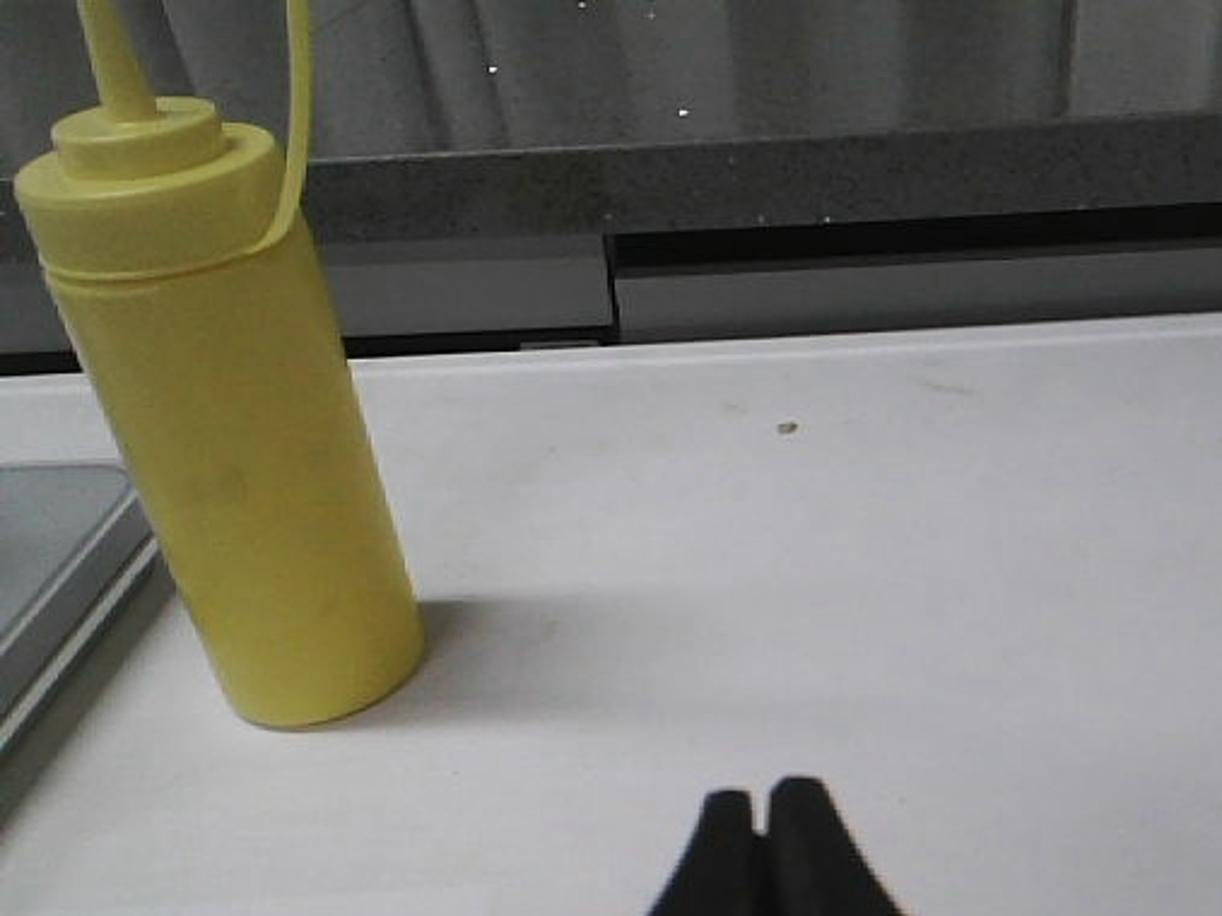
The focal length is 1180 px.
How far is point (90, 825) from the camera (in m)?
0.331
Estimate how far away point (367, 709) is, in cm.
36.3
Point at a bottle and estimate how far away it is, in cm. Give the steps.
Pixel: (230, 435)
Edge pixels: (161, 98), (278, 726)
Apparent span = √((278 − 161)² + (726 − 98)²) = 639 px
Actual span ≈ 17.3 cm
Depth = focal length × actual span / apparent span = 1180 × 17.3 / 639 = 31.9 cm
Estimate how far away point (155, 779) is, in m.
0.343
